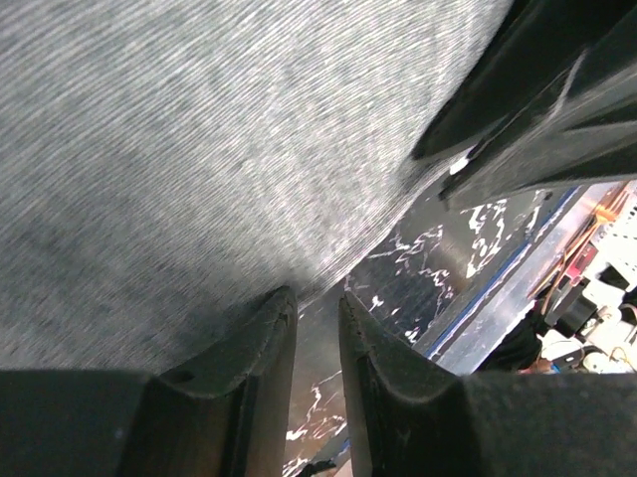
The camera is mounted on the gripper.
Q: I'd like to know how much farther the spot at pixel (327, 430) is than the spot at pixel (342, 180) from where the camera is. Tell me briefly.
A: The spot at pixel (327, 430) is farther by 18.4 centimeters.
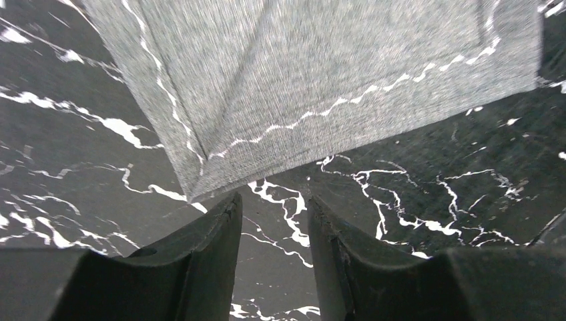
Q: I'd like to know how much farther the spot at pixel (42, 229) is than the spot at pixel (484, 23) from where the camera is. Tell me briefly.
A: The spot at pixel (42, 229) is farther by 6.4 centimeters.
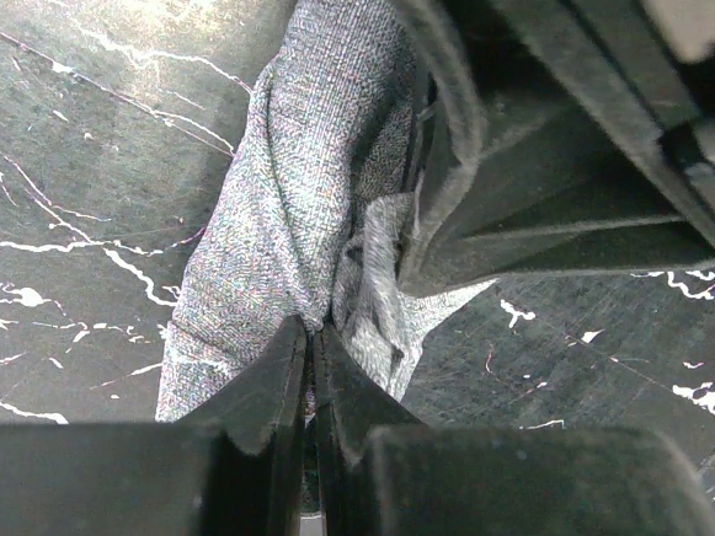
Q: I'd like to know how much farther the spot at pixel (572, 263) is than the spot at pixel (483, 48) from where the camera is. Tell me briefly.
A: The spot at pixel (572, 263) is farther by 5.8 centimeters.
